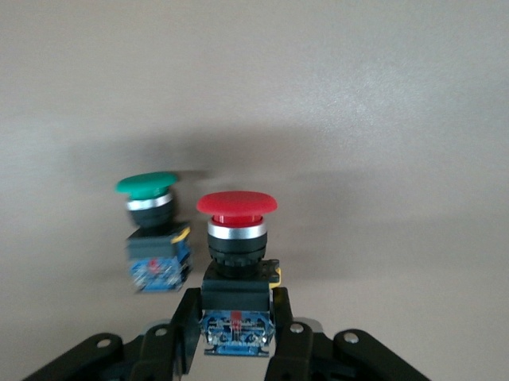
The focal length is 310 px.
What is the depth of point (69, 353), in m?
0.103
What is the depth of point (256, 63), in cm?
19.9
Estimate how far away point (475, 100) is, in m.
0.192
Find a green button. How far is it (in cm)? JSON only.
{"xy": [145, 186], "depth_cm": 19.5}
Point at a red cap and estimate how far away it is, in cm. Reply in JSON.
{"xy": [234, 208], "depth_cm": 14.2}
